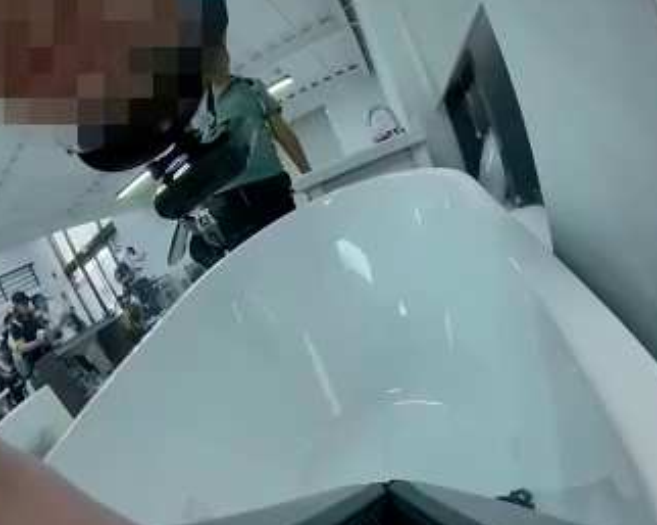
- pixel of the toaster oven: not in this picture
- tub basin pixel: (354, 325)
